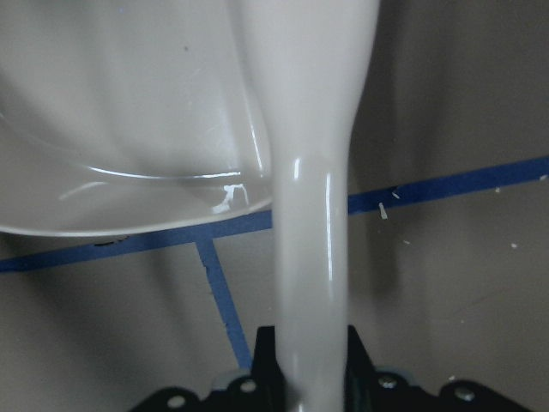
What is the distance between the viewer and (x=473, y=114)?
0.539ft

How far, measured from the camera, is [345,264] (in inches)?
4.73

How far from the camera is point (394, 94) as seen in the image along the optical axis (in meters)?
0.166

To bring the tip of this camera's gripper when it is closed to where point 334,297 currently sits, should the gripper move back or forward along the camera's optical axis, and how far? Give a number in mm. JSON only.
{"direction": "back", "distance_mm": 42}

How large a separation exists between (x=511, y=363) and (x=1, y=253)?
286 mm

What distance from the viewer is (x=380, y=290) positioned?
200mm

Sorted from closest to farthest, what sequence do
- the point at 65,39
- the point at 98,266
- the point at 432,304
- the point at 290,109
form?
the point at 290,109, the point at 65,39, the point at 432,304, the point at 98,266

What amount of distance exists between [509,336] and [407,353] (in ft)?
0.166

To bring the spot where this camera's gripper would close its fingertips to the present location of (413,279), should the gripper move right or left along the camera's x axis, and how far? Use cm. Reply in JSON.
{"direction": "right", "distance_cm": 5.5}

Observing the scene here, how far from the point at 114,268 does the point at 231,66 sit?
129 mm

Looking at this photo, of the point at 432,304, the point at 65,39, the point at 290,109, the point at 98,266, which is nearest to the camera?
the point at 290,109

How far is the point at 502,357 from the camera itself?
0.203 m

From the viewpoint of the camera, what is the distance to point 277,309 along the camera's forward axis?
0.403ft

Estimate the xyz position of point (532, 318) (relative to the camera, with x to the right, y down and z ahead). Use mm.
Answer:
(124, 54, 193)

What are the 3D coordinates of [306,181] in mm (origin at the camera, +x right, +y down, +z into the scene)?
(9, -7, 115)

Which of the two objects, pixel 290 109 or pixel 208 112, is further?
pixel 208 112

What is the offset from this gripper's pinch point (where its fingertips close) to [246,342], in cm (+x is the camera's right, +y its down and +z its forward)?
(-2.8, 1.9, 6.5)

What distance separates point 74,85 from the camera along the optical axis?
177mm

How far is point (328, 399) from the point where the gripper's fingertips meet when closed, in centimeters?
4.0

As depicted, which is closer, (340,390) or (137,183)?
(340,390)

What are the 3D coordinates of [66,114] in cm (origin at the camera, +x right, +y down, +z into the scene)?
(-9.6, -4.2, 18.3)

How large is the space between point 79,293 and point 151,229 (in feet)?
0.320

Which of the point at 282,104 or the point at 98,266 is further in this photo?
the point at 98,266

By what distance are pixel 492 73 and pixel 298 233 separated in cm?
10.8

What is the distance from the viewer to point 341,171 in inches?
4.59

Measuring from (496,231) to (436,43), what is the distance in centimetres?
8.7

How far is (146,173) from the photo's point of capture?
18.9 centimetres
